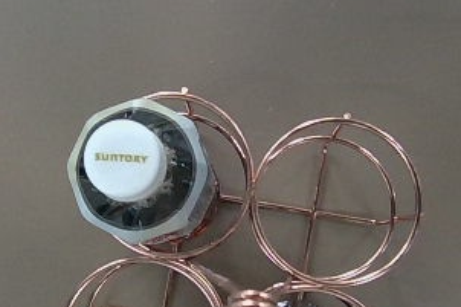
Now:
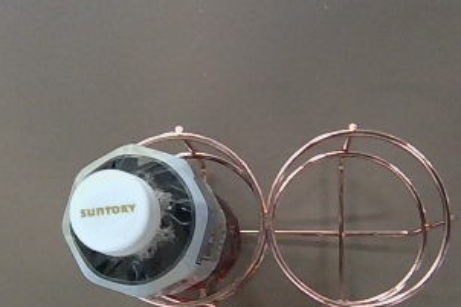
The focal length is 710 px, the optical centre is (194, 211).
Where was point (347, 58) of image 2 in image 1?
[344, 54]
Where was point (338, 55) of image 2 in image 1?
[335, 51]
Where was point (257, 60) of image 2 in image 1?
[258, 50]
